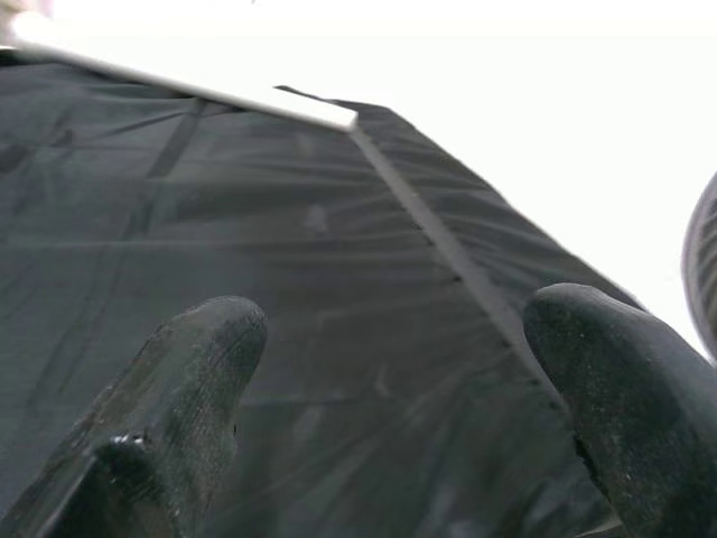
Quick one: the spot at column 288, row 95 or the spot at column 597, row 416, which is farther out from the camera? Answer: the spot at column 288, row 95
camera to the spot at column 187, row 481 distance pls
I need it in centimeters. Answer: 6.6 cm
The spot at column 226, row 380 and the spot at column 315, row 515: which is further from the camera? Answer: the spot at column 315, row 515
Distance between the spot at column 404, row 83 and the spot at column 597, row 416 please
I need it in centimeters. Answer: 63.9 cm
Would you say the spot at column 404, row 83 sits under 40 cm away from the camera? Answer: nope
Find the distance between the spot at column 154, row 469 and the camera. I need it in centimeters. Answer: 5.8 cm
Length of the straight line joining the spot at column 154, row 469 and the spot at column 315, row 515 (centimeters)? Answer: 10.6 cm
